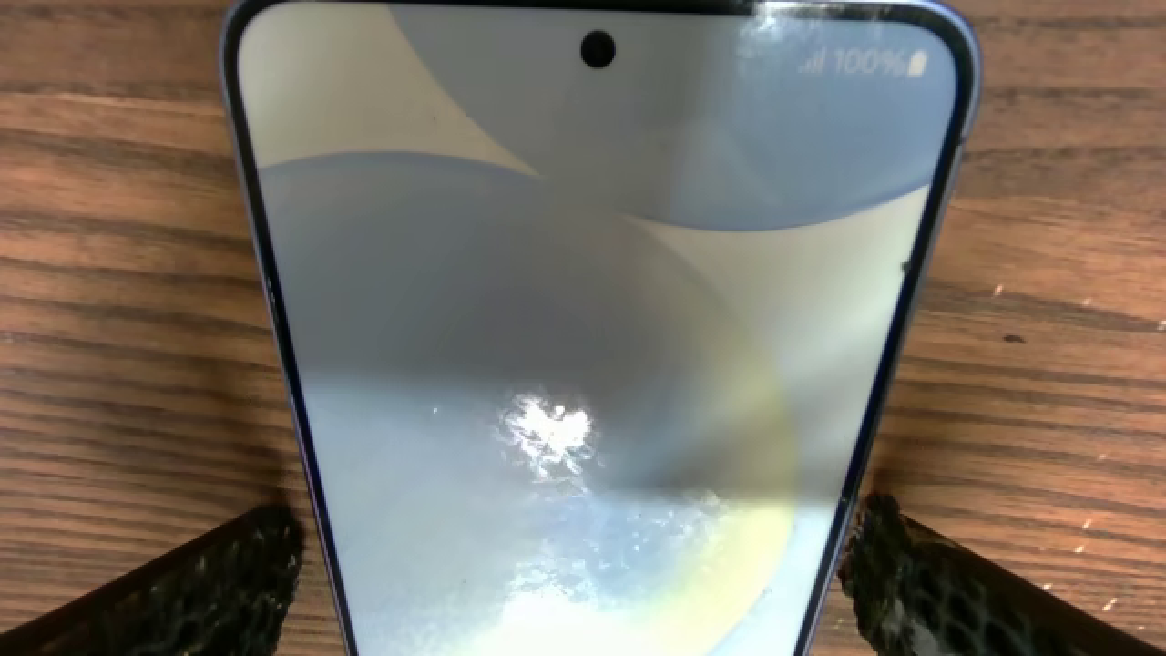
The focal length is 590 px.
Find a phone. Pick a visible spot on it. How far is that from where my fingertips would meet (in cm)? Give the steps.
Where the fingertips would meet: pixel (577, 539), depth ≈ 9.5 cm
Phone: pixel (583, 274), depth ≈ 7.2 cm
Forward = object depth − fingertip depth = 7.2 − 9.5 = -2.3 cm
Right of the fingertips ≈ 0.1 cm
Down from the fingertips ≈ -4.0 cm
Straight-line distance = √(forward² + right² + down²) = √((-2.3)² + 0.1² + (-4.0)²) = 4.6 cm
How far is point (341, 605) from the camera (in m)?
0.101
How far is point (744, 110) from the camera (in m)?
0.064
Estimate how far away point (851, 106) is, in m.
0.064
